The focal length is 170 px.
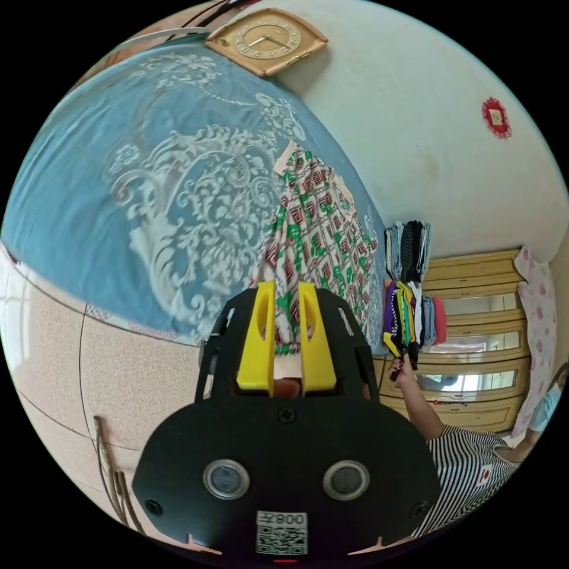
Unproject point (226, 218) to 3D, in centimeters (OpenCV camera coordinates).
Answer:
(-9.0, -10.6, 22.6)

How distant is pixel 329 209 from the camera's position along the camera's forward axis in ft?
1.52

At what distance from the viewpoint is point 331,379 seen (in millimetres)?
63

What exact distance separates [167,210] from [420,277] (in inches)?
49.95

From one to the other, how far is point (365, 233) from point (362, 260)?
0.19 meters

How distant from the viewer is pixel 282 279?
0.28 metres

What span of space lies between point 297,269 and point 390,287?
76.8cm

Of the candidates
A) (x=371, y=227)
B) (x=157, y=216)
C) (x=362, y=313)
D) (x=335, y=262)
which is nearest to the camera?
(x=157, y=216)

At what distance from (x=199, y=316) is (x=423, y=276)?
1251mm

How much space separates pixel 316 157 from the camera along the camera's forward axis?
0.42 meters

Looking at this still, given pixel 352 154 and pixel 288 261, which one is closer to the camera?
pixel 288 261

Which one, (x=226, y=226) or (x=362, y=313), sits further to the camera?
(x=362, y=313)

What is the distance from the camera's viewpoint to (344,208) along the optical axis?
1.813 feet

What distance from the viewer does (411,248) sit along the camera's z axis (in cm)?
88.5

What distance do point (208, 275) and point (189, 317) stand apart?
6.0 centimetres

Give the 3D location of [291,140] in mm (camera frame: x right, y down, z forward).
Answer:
(15, -408, 347)

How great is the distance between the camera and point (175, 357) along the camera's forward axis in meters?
0.54

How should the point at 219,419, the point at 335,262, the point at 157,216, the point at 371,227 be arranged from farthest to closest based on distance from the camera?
the point at 371,227, the point at 335,262, the point at 157,216, the point at 219,419

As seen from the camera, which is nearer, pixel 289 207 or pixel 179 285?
pixel 179 285

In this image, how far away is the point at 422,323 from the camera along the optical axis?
0.92m

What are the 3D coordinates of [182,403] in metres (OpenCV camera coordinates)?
(-0.448, 0.488, 0.524)

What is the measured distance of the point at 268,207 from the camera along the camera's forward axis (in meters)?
0.29

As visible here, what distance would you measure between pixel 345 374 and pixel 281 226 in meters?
0.28
